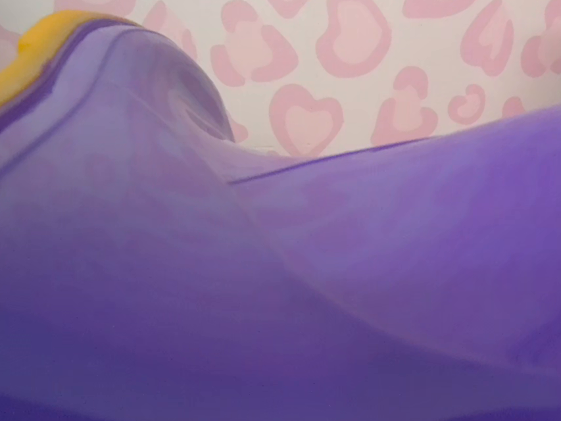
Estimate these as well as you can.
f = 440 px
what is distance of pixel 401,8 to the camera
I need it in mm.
416mm
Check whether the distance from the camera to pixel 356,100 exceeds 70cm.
Nope
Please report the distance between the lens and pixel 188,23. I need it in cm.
44.3cm
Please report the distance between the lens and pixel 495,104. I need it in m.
0.443m
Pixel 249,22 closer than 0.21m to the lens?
Nope
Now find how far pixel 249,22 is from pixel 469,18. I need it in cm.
20.5cm
